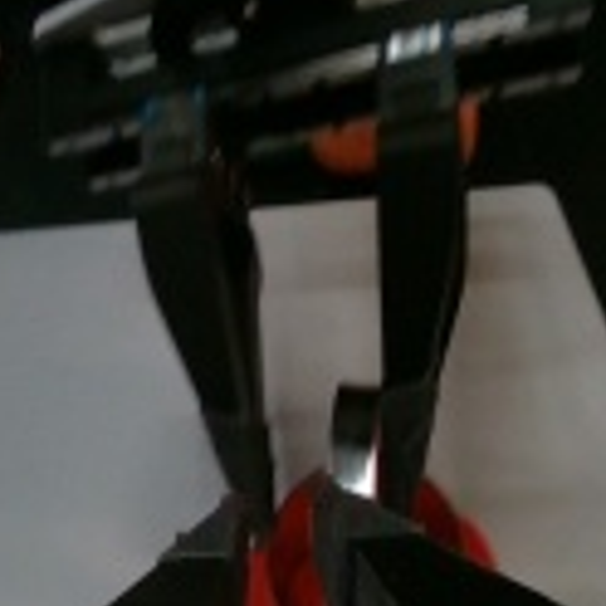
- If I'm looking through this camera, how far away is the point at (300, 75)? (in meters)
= 0.18
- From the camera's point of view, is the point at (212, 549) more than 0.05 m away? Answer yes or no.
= yes
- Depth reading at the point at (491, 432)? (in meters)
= 0.27
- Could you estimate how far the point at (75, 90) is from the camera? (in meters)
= 0.19
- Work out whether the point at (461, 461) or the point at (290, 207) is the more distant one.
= point at (290, 207)
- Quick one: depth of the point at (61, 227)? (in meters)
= 0.34
